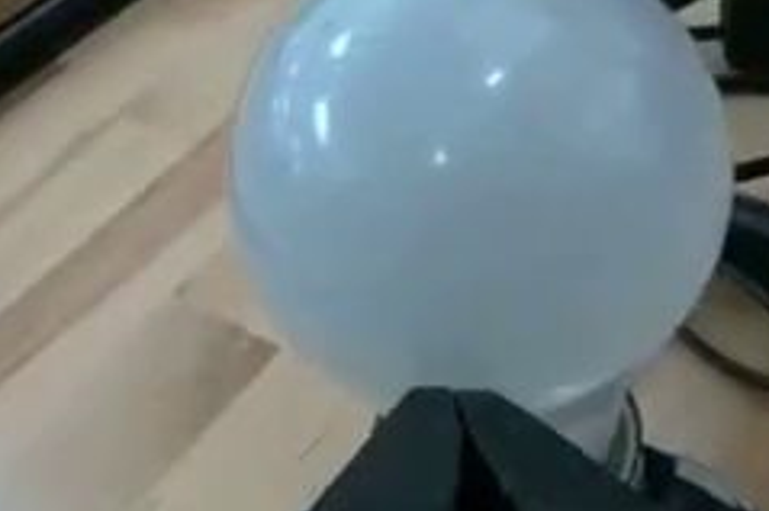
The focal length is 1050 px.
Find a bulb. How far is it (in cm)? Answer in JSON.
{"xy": [484, 146], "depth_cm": 11.1}
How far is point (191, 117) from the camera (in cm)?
38.0
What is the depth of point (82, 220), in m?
0.35
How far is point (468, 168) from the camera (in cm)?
11.1
